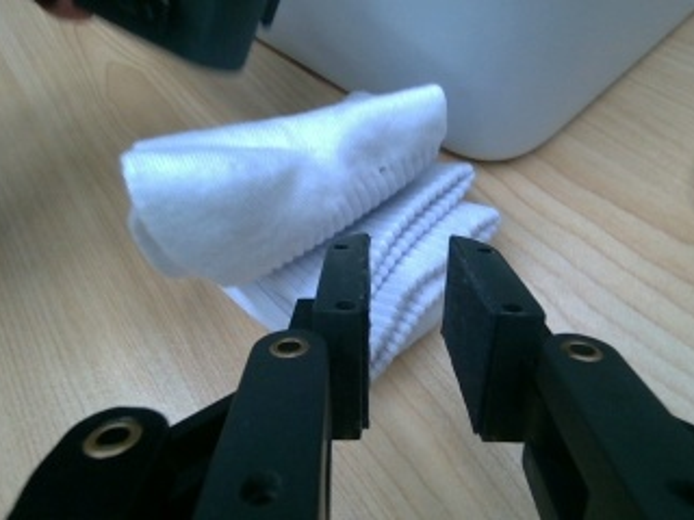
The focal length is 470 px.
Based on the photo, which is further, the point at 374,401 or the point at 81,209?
the point at 81,209

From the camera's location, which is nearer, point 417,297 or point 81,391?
point 417,297

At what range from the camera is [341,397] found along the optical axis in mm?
74

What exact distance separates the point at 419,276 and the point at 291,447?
0.261 feet

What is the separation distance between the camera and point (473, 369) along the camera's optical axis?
7.7 cm

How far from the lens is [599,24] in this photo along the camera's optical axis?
15.6 cm

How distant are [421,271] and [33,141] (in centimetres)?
21.9

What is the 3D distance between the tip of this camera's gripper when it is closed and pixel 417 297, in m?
0.015

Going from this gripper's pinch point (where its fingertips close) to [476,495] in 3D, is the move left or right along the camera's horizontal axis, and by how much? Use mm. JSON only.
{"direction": "right", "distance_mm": 21}

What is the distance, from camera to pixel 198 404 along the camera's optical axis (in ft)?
0.508

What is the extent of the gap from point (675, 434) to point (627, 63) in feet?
0.648

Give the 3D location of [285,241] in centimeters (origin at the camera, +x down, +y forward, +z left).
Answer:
(-0.5, 12.1, 1.6)

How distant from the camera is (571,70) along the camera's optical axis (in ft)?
0.528

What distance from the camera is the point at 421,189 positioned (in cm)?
14.6

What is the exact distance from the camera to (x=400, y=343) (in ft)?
0.412

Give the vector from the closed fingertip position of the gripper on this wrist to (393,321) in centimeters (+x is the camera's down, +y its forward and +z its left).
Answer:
(0.9, 1.0, 0.2)

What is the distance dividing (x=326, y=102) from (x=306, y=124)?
0.098m

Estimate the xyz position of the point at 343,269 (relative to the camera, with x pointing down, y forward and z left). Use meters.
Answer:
(0.002, 0.084, 0.000)

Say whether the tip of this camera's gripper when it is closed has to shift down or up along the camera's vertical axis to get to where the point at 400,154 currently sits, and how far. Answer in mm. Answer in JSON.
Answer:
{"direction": "up", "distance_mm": 37}

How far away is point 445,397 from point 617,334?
0.058m

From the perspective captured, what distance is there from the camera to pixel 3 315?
0.608 ft

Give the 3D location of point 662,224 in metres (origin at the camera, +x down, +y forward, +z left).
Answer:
(-0.013, 0.163, -0.113)

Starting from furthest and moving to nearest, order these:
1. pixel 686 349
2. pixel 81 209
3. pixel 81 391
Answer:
pixel 81 209, pixel 81 391, pixel 686 349

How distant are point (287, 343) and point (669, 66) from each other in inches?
8.97

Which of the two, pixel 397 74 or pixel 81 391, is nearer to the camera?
pixel 81 391

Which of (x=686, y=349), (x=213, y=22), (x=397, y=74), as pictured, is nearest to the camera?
(x=213, y=22)

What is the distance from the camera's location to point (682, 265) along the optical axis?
15.4 cm
